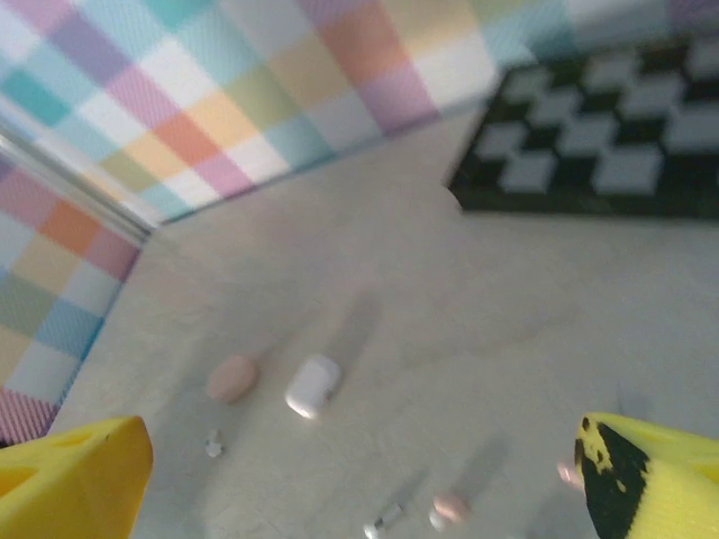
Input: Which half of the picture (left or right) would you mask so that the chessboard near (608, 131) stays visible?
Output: Left.
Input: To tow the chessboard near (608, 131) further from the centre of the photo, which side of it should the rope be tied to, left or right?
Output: Right.
